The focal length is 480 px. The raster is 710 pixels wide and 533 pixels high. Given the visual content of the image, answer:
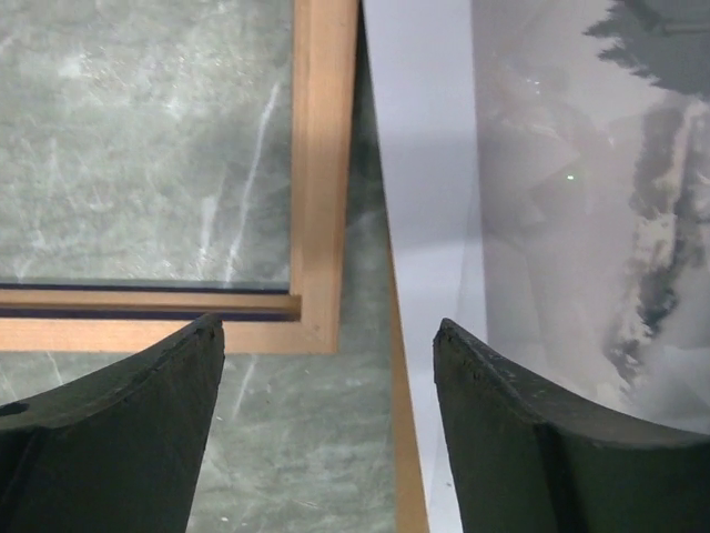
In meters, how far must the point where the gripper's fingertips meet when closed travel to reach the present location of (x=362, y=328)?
0.066

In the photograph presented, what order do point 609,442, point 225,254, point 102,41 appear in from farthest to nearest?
point 225,254 > point 102,41 > point 609,442

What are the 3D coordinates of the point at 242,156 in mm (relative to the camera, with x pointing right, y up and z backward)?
(-43, 42, -180)

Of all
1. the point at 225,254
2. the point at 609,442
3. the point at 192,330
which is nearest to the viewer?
the point at 609,442

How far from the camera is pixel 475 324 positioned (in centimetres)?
21.2

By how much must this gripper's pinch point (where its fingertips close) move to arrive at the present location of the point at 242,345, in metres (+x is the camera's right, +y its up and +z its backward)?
(-0.037, -0.013, -0.041)

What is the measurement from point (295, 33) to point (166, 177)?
71 mm

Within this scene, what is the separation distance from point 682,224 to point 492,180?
0.288 ft

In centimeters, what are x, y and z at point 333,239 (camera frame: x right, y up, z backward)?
(-0.8, 1.0, -17.6)

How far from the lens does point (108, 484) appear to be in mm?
76

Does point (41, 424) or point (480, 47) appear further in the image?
point (480, 47)

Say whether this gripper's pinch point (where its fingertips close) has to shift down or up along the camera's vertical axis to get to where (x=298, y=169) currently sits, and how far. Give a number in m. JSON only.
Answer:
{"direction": "up", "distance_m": 0.054}

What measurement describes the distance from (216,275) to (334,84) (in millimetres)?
91

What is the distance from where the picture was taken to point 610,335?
22.1cm

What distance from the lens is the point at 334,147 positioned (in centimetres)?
16.3

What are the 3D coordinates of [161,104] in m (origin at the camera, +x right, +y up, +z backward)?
(-0.070, 0.058, -0.171)

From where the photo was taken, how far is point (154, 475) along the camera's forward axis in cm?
9.5

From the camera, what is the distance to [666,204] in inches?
7.77

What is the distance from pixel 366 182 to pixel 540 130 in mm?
68

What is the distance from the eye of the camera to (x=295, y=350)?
0.633 ft

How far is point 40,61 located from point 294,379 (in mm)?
158

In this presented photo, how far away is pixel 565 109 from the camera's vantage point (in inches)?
7.02

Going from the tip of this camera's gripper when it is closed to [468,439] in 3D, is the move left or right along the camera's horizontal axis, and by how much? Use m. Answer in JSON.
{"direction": "right", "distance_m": 0.033}

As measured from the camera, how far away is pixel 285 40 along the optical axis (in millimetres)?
167

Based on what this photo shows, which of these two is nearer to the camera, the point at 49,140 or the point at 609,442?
the point at 609,442

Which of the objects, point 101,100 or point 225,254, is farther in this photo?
point 225,254

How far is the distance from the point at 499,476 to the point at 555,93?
5.66 inches
